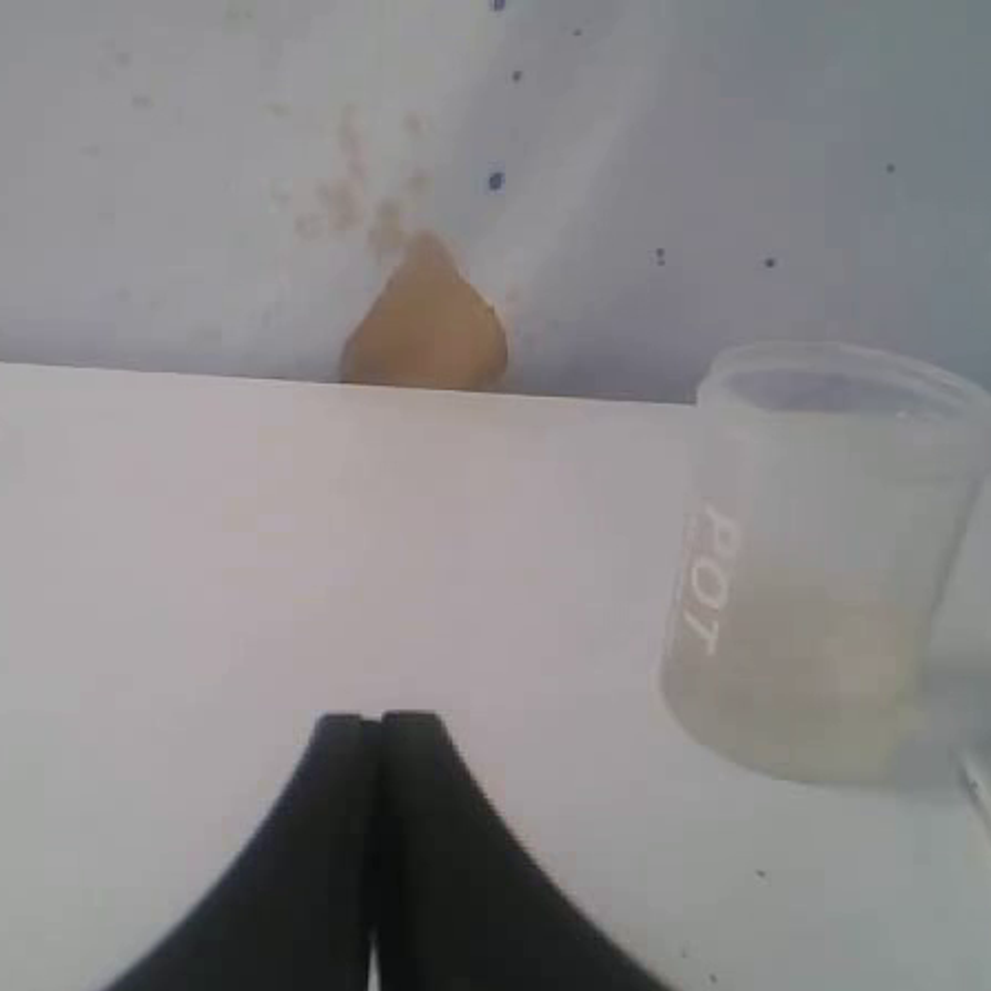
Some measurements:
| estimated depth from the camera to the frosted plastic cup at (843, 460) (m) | 0.338 |
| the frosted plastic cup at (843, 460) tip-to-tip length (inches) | 6.0 |
